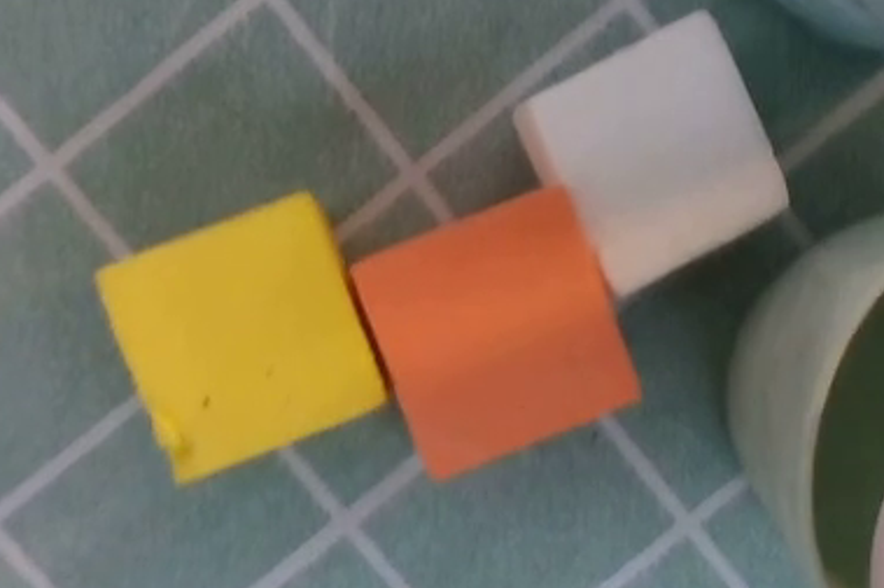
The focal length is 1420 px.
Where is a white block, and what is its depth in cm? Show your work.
Location: (656, 141)
Edge pixels: (606, 61), (707, 253)
Span in the image = sqrt((707 - 606)^2 + (253 - 61)^2) = 217 px
Physical span: about 3.5 cm
Depth = focal length * physical span / span in the image = 1420 * 3.5 / 217 = 22.9 cm
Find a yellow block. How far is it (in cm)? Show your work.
Location: (236, 325)
Edge pixels: (135, 379), (348, 297)
Span in the image = sqrt((348 - 135)^2 + (379 - 297)^2) = 228 px
Physical span: about 3.5 cm
Depth = focal length * physical span / span in the image = 1420 * 3.5 / 228 = 21.8 cm
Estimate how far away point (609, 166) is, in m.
0.228
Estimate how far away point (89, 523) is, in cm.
25.6
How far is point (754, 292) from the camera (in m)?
0.262
